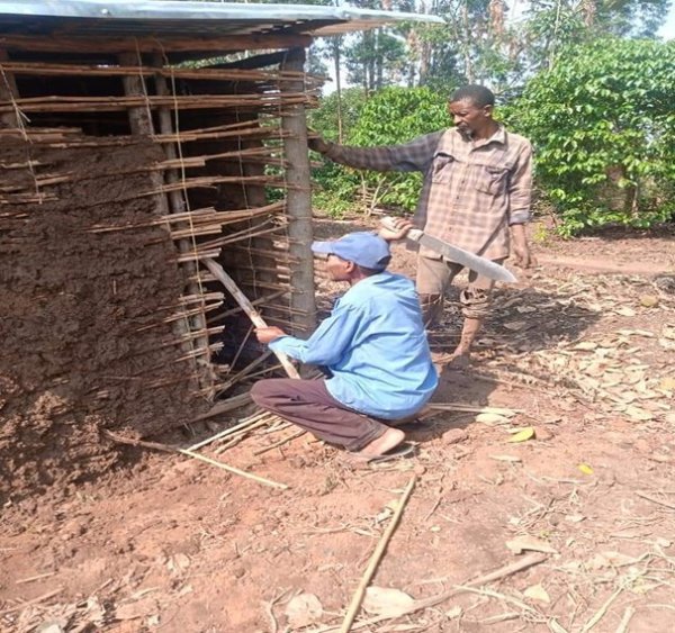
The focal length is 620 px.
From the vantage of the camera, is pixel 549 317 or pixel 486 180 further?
pixel 549 317

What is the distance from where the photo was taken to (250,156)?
4.29m

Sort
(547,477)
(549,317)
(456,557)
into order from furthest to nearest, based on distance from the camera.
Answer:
(549,317) → (547,477) → (456,557)

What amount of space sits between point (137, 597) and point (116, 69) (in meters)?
2.67

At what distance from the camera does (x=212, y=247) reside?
3941mm

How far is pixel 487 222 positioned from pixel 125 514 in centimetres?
320

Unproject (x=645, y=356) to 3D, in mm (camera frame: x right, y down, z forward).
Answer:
(2626, 346, 5320)

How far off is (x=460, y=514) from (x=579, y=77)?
28.2 ft

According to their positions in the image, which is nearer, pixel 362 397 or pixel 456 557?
pixel 456 557

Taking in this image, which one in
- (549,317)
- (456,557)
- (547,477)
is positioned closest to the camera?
(456,557)

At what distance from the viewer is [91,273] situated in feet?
11.4

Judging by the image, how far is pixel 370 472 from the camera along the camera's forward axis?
3.65m

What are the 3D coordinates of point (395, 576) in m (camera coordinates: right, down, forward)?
(0.26, 1.18, 2.83)

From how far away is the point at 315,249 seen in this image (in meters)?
3.66

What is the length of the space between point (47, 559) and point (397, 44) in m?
26.9

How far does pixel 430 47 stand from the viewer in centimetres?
2642

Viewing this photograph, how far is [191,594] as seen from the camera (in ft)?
9.05

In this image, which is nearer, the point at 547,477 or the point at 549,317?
the point at 547,477

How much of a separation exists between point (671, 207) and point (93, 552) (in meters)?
10.2

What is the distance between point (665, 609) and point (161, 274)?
3045mm

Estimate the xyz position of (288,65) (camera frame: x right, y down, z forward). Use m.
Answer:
(-0.32, -1.64, 4.07)

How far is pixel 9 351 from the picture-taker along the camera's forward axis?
3285 millimetres

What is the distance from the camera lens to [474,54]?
2878cm
